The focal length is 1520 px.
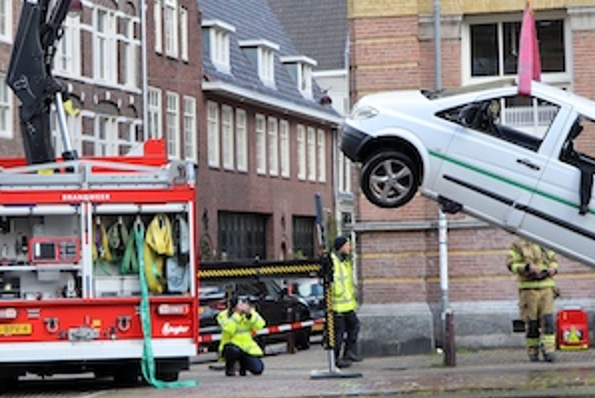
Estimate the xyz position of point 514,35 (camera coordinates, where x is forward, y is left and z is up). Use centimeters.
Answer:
(2038, -288, 218)

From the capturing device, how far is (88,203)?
15705 millimetres

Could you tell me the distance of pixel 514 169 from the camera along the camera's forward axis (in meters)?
15.3

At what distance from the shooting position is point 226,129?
51.8 metres

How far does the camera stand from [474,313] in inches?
774

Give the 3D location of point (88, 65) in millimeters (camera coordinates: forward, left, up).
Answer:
(42487, 5850, 3752)

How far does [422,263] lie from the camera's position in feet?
65.4

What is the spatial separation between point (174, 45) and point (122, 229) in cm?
3278

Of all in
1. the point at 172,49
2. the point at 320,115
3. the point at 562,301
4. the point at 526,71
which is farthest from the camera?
the point at 320,115

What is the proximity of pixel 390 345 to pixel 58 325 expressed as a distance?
5.70 m

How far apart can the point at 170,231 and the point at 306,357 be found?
796cm

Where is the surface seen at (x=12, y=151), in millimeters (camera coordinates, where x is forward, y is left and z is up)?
(38690, 7285, 1229)

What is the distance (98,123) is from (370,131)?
28826 millimetres

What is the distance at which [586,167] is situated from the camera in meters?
15.3

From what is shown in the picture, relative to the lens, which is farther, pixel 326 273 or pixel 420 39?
pixel 420 39

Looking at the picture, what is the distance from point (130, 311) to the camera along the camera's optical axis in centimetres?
1562

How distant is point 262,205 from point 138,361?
3818 cm

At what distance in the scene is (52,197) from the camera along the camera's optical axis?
15.7 metres

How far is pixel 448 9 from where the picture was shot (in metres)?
20.1

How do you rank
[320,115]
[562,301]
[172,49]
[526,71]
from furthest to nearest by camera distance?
1. [320,115]
2. [172,49]
3. [562,301]
4. [526,71]

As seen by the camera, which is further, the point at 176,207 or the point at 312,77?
the point at 312,77

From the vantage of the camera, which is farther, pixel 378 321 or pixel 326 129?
pixel 326 129

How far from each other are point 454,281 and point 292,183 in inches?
1487
